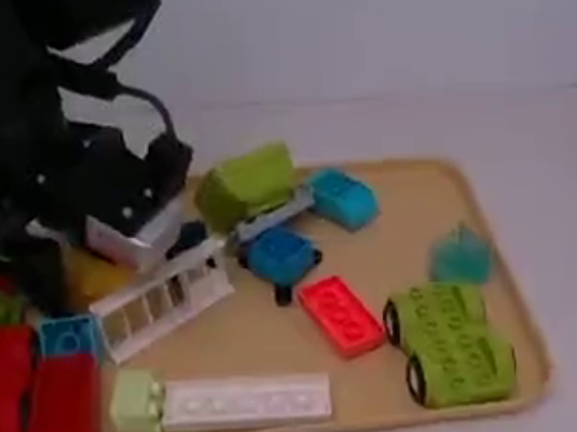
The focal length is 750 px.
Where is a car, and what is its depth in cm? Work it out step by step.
Position in the image: (459, 364)
Endpoints: (408, 363), (493, 329)
Size in the image = sqrt((493 - 408)^2 + (363 - 329)^2) = 92 px
Actual size: about 5.7 cm
Depth = focal length * actual size / size in the image = 750 * 5.7 / 92 = 46.5 cm
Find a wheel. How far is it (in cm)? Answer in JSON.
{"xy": [417, 383], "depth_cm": 44.1}
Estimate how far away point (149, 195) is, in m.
0.42
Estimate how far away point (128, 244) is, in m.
0.41
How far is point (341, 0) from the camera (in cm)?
65.8
